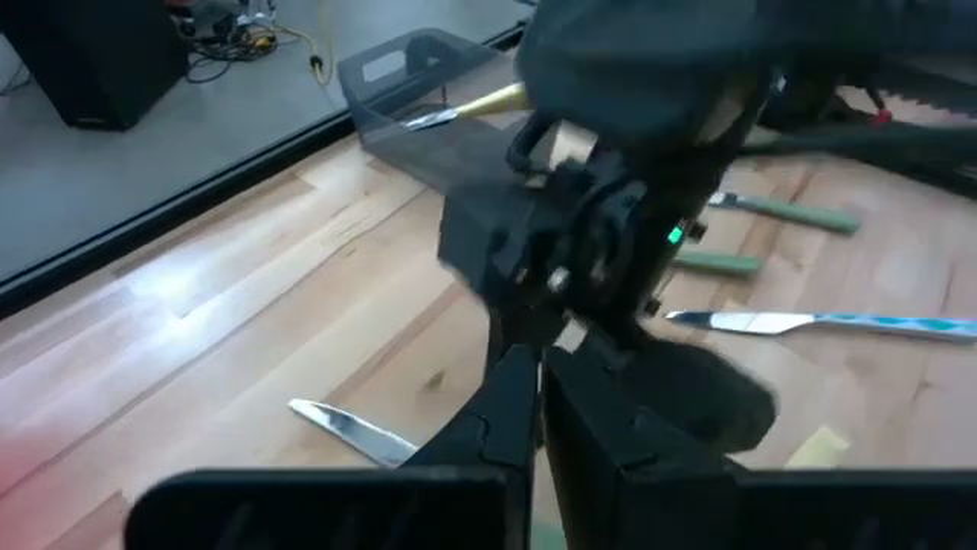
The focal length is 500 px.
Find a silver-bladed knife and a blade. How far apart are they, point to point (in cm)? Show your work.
Silver-bladed knife: pixel (768, 323), depth ~ 36.5 cm
Blade: pixel (738, 321), depth ~ 36.7 cm
Difference across the image ~ 2.2 cm
Depth difference = 36.7 - 36.5 = 0.2 cm
Total distance = sqrt(difference across the image**2 + depth difference**2) = sqrt(2.2**2 + 0.2**2) = 2.2 cm
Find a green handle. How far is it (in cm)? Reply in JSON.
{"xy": [727, 265], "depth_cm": 39.9}
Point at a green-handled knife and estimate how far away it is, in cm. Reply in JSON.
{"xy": [826, 219], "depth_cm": 44.2}
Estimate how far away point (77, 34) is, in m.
1.776
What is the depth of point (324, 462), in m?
0.291
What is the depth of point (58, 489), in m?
0.276
